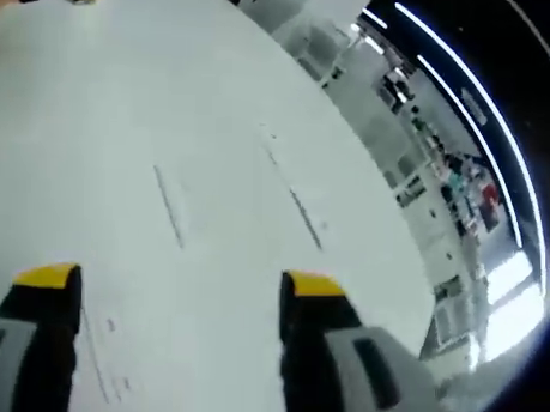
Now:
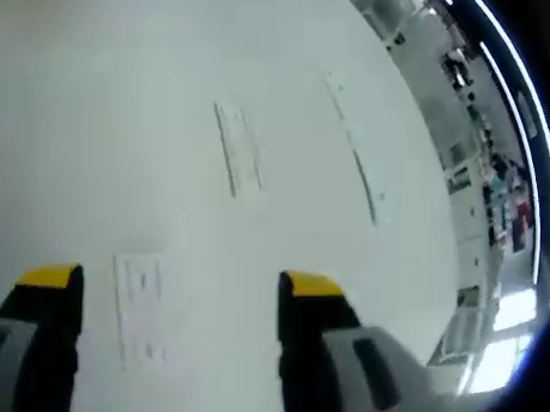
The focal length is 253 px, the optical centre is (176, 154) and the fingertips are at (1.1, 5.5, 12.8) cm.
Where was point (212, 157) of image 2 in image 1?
[156, 214]
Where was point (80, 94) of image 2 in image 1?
[39, 162]
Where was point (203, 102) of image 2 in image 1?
[145, 166]
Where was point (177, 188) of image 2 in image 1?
[128, 244]
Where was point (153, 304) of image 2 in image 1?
[122, 343]
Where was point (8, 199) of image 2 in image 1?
out of view
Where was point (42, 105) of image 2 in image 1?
[6, 173]
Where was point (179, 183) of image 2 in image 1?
[129, 240]
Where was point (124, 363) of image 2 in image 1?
[105, 396]
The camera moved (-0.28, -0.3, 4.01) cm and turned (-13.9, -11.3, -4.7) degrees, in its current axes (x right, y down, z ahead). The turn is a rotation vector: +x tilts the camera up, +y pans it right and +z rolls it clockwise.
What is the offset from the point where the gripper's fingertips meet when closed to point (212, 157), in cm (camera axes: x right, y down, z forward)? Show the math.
Same point in image 1: (156, 214)
Lens distortion: small
Corrected for the turn = (156, 214) rotated by (13.9, 11.3, 4.7) degrees = (204, 152)
Shift in x = 204 - 212 = -8 px, too small to triangulate
Estimated depth: about 24.0 cm
Right of the camera = (x - centre x) * depth / focal length = (212 - 176) * 24.0 / 253 = 3.4 cm
Down from the camera = (y - centre y) * depth / focal length = (157 - 154) * 24.0 / 253 = 0.3 cm
From the fingertips = (right, down, depth) - fingertips = (3.4, 0.3, 24.0) - (1.1, 5.5, 12.8) = (2.3, -5.2, 11.2) cm
Between the fingers? no
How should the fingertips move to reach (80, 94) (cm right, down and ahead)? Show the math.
Same point in image 1: (39, 162)
Lens distortion: too large to triangulate
Estimated depth: about 22.7 cm
Right of the camera: about -9.3 cm
Down from the camera: about -5.9 cm
From the fingertips = (right, down, depth) - fingertips = (-9.3, -5.9, 22.7) - (1.1, 5.5, 12.8) = (-10.4, -11.4, 9.9) cm
Between the fingers? no
